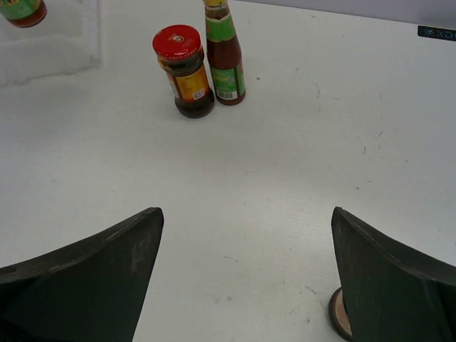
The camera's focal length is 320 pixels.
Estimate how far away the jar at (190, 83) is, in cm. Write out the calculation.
True span: about 14.3 cm
Edge pixels: (171, 26), (201, 116)
Apparent span = sqrt((201 - 171)^2 + (116 - 26)^2) = 95 px
Depth = focal length * true span / apparent span = 320 * 14.3 / 95 = 48.2 cm
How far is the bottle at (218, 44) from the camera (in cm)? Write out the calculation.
True span: about 4.7 cm
Edge pixels: (206, 46), (238, 41)
Apparent span = sqrt((238 - 206)^2 + (46 - 41)^2) = 32 px
Depth = focal length * true span / apparent span = 320 * 4.7 / 32 = 47.0 cm
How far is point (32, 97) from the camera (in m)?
0.576
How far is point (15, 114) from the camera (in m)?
0.558
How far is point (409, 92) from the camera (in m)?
0.547
